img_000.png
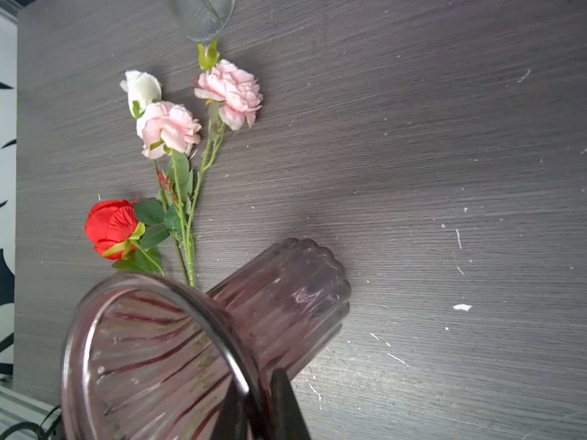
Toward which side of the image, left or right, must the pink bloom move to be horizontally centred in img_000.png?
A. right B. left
A.
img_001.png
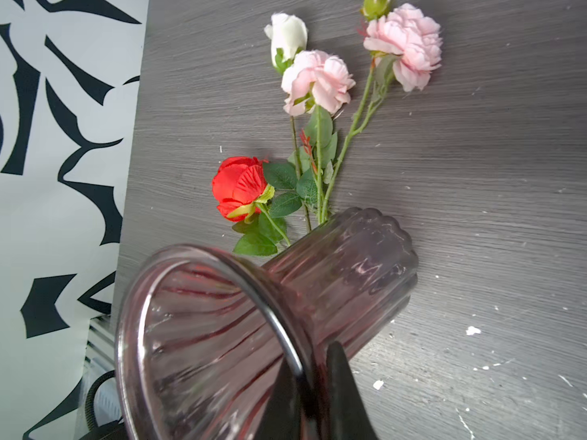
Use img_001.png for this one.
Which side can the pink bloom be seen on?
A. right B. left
A.
